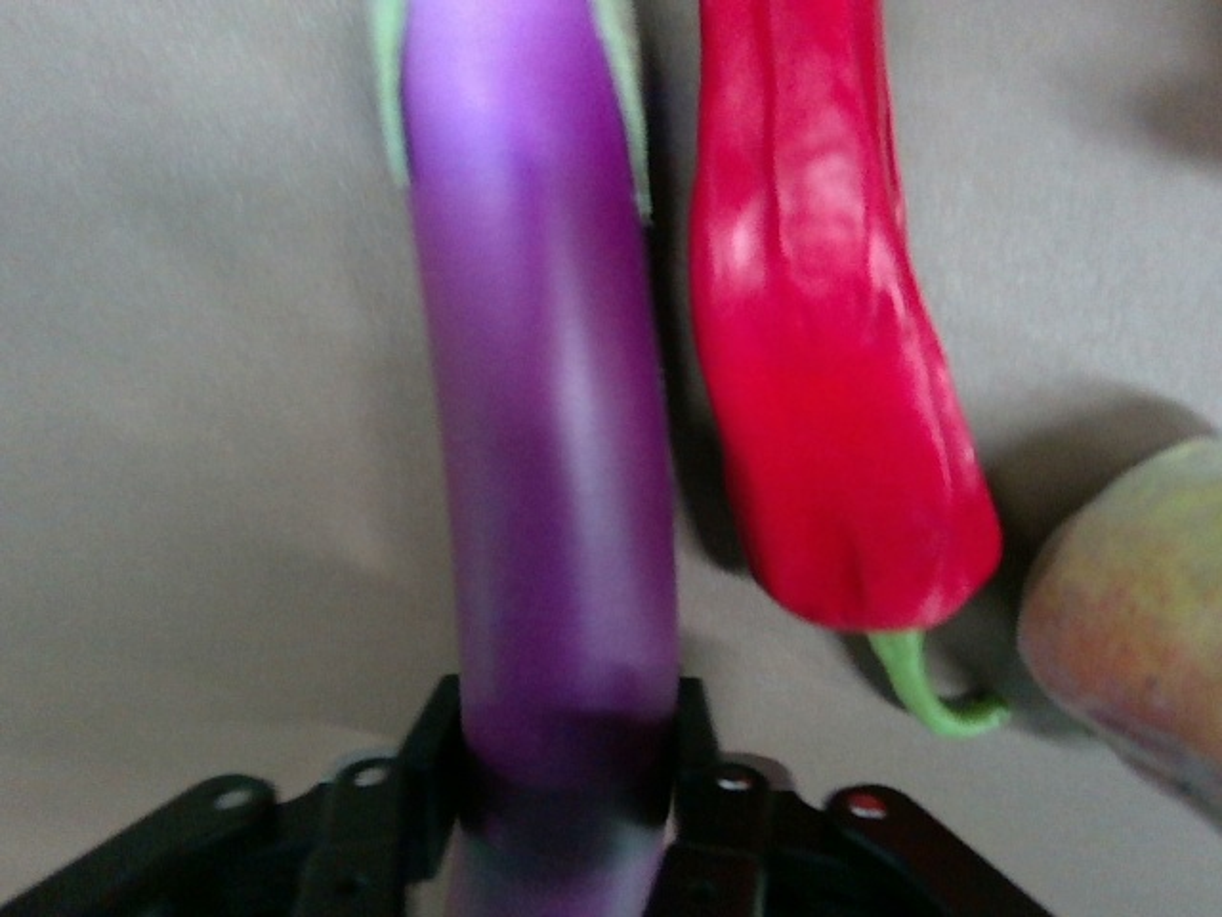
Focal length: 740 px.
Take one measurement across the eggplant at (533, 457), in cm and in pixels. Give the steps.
Physical size ≈ 3.5 cm
Edges: (445, 463), (668, 449)
Size in the image = sqrt((668 - 445)^2 + (463 - 449)^2) = 223 px
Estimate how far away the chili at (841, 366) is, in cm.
10.4
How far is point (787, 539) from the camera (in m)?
0.116
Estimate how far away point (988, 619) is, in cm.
15.3
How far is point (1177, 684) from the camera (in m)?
0.111
